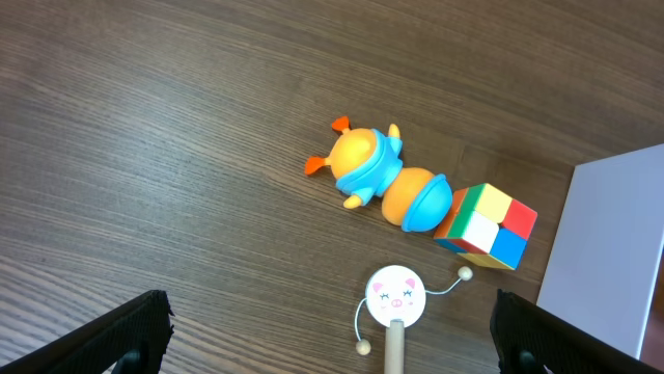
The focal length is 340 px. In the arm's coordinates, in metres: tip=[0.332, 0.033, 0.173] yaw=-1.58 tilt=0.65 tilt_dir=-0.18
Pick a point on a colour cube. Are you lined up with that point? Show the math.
Colour cube: pixel (485, 229)
Spot straight below the gripper: (301, 269)
Offset right in the picture ≈ 0.136 m
Offset up in the picture ≈ 0.032 m
Picture right, in the arm's axes = (cos(yaw), sin(yaw)) = (cos(-1.58), sin(-1.58)) = (-0.009, -1.000)
Picture up, in the arm's axes = (-sin(yaw), cos(yaw)) = (1.000, -0.009)
Move = offset right * picture right + offset up * picture up = 0.136 * (-0.009, -1.000) + 0.032 * (1.000, -0.009) = (0.031, -0.136) m
Target = tip + move = (0.332, 0.033) + (0.031, -0.136) = (0.363, -0.103) m
Distance to move = sqrt(0.031^2 + (-0.136)^2) = 0.139 m
Lined up (within 0.02 m)? 0.139 >= 0.02, so no
